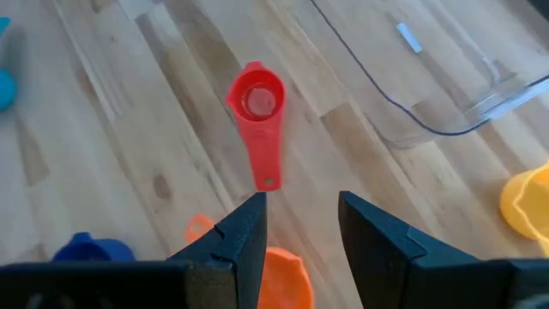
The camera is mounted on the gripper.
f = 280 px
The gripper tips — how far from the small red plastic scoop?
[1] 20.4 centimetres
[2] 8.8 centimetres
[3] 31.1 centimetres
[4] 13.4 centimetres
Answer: 1
